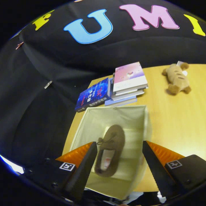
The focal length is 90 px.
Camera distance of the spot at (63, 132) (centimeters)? 89.0 cm
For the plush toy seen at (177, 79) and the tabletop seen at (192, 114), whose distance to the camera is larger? the plush toy
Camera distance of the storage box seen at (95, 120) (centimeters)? 34.4 cm
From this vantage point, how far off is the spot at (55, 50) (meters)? 0.623 m
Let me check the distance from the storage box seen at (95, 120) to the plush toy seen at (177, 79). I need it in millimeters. 419 mm
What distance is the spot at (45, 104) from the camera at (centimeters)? 81.0 cm
